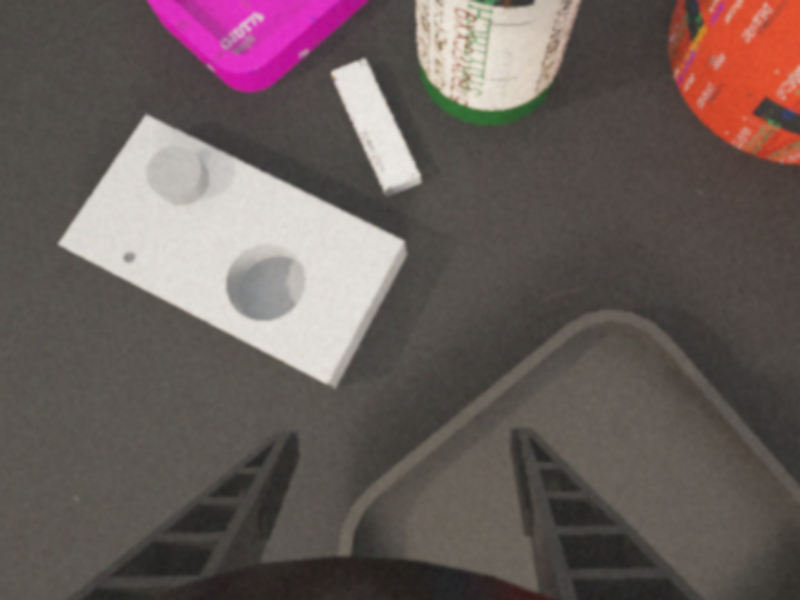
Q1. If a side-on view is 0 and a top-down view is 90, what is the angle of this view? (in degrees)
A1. 78

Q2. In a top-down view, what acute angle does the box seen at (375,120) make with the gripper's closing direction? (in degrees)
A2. 67

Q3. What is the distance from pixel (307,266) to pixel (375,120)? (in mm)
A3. 72

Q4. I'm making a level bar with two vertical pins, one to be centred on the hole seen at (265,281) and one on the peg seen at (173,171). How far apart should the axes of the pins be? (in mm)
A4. 53

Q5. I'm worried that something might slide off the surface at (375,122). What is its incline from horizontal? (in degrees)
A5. 0

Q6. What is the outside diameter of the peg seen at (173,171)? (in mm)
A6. 21

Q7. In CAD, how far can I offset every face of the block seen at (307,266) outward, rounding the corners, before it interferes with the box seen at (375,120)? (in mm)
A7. 19

